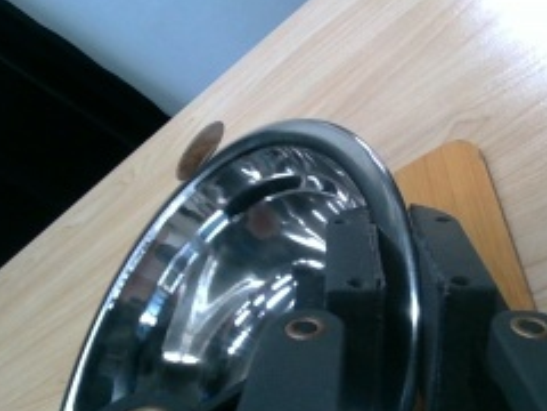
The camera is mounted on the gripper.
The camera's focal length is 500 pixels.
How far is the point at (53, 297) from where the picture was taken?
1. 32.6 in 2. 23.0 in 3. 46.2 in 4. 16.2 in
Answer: 4. 16.2 in
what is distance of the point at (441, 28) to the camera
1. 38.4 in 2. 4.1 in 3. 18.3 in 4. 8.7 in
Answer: 4. 8.7 in
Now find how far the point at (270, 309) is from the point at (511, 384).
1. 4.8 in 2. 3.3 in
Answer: 1. 4.8 in
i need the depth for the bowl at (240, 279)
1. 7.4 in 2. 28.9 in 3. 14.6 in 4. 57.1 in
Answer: 1. 7.4 in
